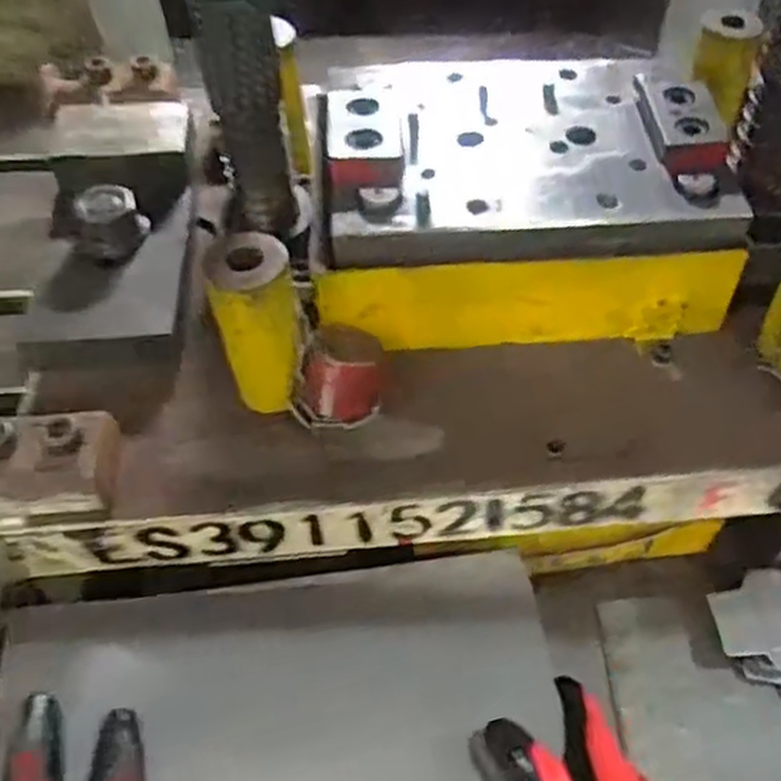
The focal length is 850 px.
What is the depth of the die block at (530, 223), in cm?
50.0
